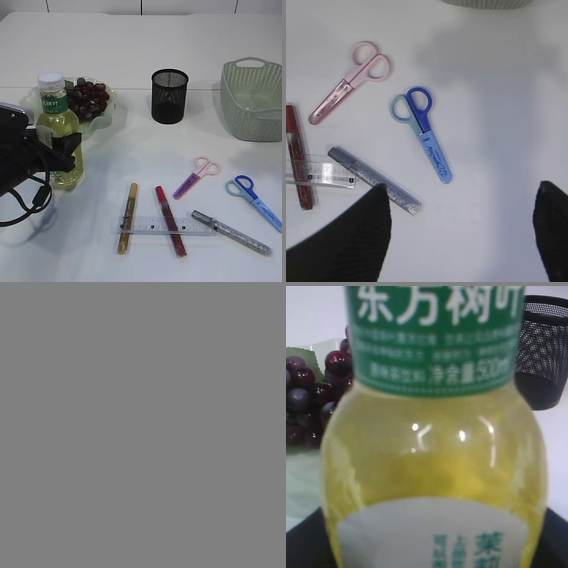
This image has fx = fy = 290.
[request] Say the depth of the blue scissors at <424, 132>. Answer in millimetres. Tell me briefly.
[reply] I'd estimate 351 millimetres.
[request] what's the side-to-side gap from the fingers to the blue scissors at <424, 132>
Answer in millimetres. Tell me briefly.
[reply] Something like 40 millimetres to the left.
